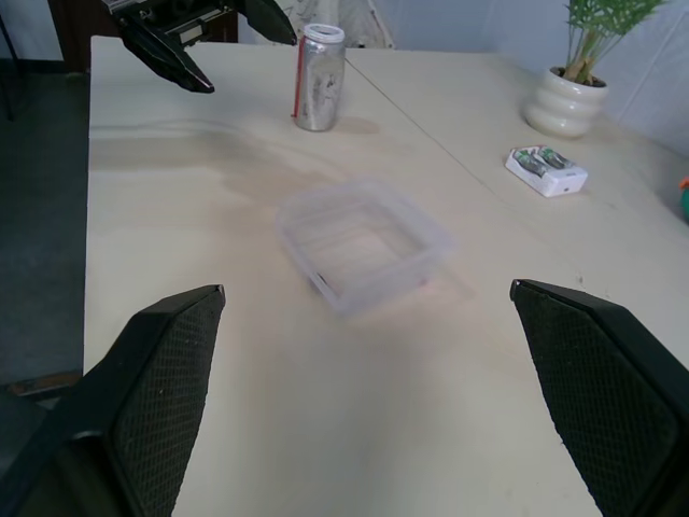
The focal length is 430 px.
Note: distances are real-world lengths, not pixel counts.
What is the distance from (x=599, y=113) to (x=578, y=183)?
0.181 m

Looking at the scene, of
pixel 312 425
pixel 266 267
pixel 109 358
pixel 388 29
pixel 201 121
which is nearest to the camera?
pixel 109 358

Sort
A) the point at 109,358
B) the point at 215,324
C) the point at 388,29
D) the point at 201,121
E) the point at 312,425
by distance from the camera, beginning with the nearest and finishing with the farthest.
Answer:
the point at 109,358
the point at 215,324
the point at 312,425
the point at 201,121
the point at 388,29

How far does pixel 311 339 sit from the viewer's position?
29.1cm

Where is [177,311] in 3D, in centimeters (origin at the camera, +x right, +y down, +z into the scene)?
(-2.9, 0.9, 7.7)

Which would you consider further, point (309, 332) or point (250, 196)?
point (250, 196)

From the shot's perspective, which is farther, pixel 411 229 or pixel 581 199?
pixel 581 199

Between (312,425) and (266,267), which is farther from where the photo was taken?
(266,267)

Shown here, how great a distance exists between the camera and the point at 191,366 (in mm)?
81

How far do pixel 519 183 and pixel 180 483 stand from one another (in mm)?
505

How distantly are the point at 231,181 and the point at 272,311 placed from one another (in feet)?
0.560

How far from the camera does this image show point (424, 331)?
311 millimetres

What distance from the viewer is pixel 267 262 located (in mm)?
340

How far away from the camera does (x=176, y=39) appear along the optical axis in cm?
29.8

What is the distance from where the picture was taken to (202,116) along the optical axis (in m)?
0.502

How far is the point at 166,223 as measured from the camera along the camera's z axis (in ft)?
1.173

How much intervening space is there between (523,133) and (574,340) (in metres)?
0.610

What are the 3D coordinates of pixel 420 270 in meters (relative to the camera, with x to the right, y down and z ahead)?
(0.068, 0.009, 0.355)

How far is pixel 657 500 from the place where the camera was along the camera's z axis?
0.060 meters

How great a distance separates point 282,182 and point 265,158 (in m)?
0.046

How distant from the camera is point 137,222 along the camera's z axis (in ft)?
1.161

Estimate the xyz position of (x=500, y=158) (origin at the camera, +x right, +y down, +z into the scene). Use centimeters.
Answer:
(20.5, -12.8, 53.8)

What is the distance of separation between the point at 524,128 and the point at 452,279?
386 mm
